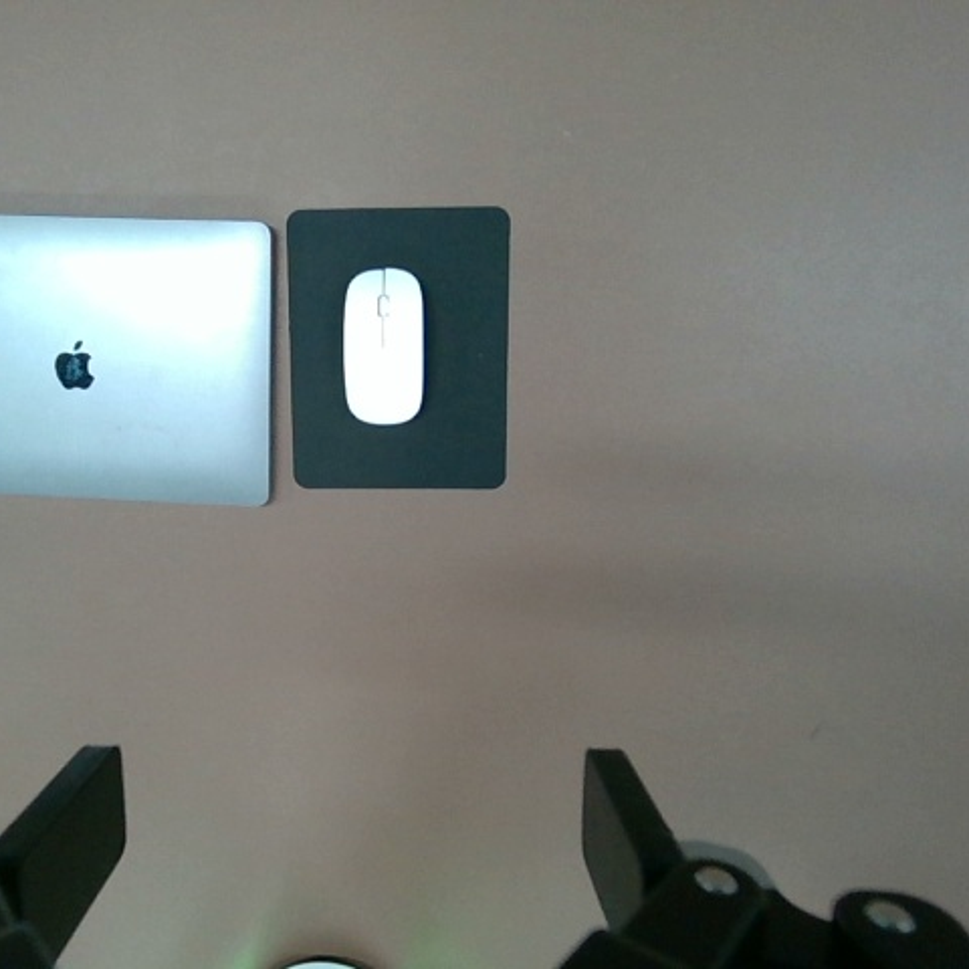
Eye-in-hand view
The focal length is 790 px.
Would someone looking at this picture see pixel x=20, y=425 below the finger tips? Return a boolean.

false

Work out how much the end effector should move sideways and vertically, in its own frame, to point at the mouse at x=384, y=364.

left: 0.3 cm / up: 12.1 cm

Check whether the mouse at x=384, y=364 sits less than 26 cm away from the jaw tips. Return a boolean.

false

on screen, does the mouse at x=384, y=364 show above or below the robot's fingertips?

above

